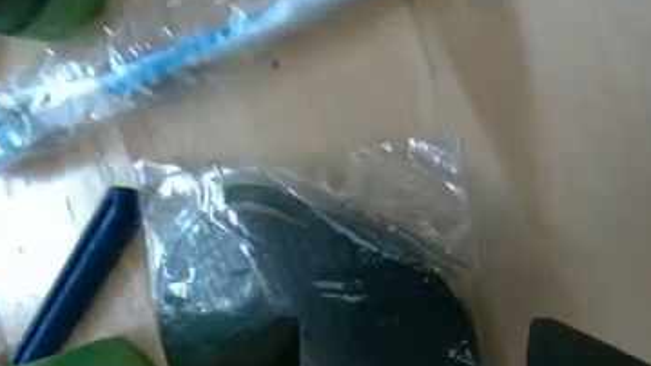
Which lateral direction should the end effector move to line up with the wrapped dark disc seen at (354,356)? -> Left
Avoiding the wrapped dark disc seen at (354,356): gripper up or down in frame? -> Up
